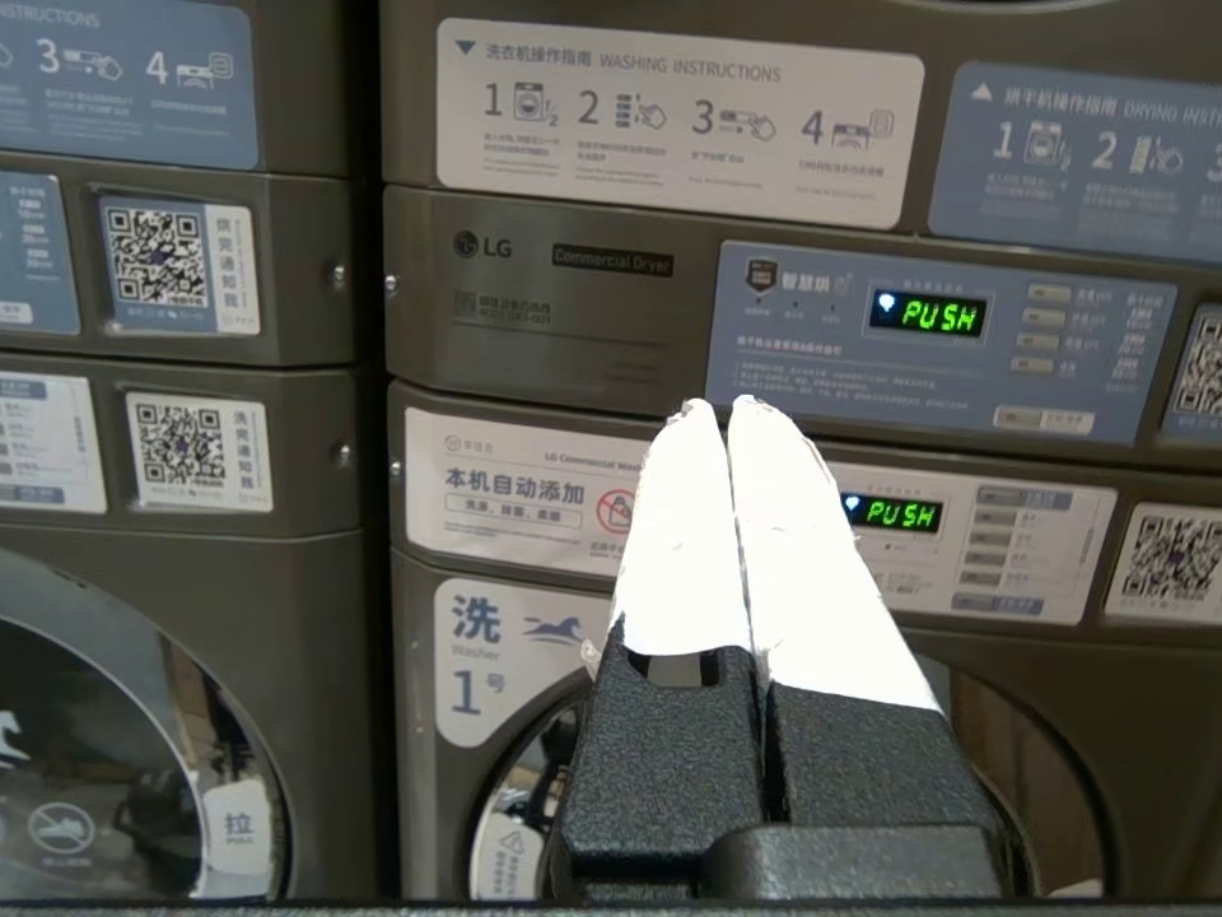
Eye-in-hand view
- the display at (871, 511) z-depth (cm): 56.3
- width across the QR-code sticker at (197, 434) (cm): 9.8
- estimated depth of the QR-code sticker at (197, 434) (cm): 60.0
